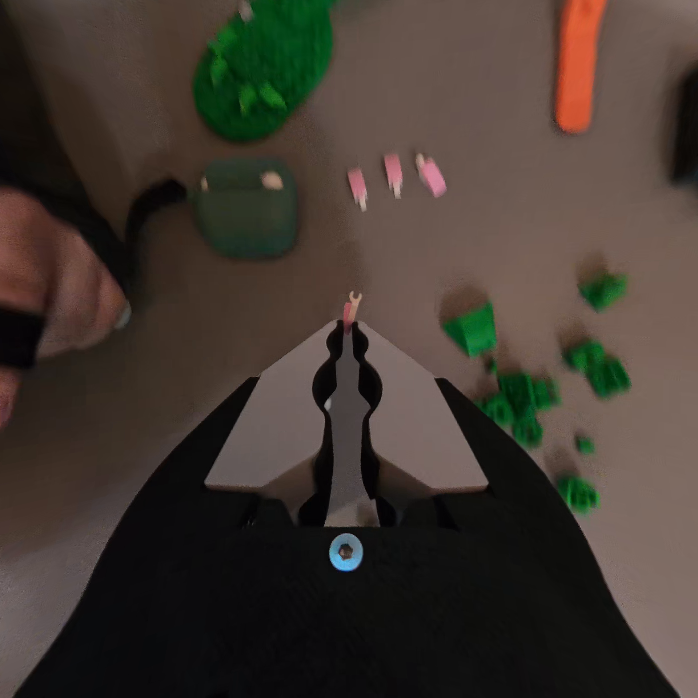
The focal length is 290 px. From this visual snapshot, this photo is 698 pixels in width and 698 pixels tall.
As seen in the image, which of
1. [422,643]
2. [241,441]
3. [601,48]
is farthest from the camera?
[601,48]

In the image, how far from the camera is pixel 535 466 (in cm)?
6.8

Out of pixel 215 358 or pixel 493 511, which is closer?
pixel 493 511

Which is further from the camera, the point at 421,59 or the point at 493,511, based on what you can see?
the point at 421,59

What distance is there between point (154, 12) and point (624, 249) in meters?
0.32

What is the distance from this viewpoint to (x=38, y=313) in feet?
0.39

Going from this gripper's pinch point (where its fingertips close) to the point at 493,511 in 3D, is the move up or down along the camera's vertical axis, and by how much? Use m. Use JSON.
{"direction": "down", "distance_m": 0.047}

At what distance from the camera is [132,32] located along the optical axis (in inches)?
7.40

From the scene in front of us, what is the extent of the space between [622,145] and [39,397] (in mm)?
397

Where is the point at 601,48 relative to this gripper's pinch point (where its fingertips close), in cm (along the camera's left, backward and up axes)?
(-13.8, -0.6, 15.0)

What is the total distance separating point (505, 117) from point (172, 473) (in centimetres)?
22.8

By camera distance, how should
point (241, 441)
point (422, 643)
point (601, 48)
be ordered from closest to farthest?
point (422, 643), point (241, 441), point (601, 48)

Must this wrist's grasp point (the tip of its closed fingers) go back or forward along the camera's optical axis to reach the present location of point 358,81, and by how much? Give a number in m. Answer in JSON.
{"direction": "forward", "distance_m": 0.021}

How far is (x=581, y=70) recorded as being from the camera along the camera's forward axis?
6.13 inches

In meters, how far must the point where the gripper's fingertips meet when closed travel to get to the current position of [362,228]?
0.07

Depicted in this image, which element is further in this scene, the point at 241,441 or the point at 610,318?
the point at 610,318

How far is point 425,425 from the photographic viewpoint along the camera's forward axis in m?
0.08

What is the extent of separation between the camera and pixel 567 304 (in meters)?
0.17

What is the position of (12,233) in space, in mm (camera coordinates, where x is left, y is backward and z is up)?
(136, -118, 47)

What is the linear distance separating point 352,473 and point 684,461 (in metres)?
0.18

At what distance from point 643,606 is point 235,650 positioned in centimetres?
24.3

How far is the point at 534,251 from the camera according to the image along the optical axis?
0.548ft

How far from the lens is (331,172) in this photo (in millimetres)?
178

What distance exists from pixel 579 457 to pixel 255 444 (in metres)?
0.18

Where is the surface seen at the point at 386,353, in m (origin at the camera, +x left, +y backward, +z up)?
(-0.014, -0.108, -0.002)

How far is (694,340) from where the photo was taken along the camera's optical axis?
15.9 cm

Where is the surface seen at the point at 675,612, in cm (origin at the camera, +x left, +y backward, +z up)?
(-18.1, -16.3, -14.6)
